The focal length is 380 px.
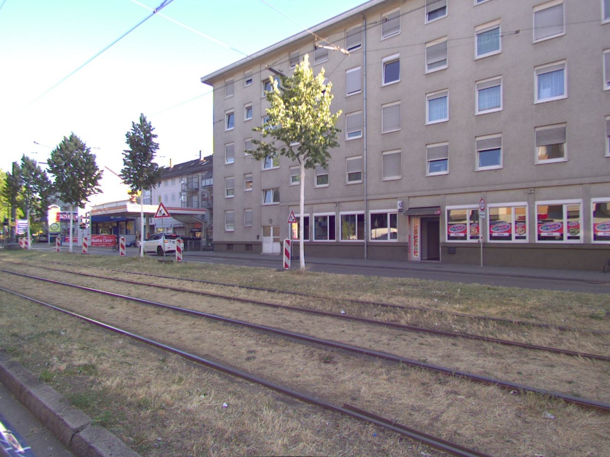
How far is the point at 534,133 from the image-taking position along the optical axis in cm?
1759

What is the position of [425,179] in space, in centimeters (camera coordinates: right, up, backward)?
(646, 256, -2061)

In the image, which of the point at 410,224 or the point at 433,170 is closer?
the point at 410,224

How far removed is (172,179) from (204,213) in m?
15.7

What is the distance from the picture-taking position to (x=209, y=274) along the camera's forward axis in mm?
13956

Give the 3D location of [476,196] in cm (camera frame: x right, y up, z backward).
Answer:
(850, 154, -1910)

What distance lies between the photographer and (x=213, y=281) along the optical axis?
12.1 m

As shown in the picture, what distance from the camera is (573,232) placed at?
54.8 ft

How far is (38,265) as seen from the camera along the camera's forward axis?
19775mm

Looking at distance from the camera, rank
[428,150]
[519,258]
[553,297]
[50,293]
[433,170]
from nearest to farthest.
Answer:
[553,297] → [50,293] → [519,258] → [428,150] → [433,170]

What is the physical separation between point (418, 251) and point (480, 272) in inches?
202

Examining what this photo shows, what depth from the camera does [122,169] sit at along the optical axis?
18.6 meters

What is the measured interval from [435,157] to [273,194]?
40.1 ft

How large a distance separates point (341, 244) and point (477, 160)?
8.95 metres

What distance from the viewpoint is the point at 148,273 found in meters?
14.4

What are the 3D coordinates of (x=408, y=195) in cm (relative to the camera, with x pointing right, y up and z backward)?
(569, 180, -2125)

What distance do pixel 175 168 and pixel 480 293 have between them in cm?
7098

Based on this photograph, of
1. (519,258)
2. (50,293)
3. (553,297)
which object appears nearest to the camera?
(553,297)

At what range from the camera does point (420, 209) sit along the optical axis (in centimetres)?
2075

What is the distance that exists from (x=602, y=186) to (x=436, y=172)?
31.6ft

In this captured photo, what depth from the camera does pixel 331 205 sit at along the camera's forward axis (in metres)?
24.5

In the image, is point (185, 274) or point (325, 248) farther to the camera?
point (325, 248)

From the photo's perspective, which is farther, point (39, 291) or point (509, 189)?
point (509, 189)
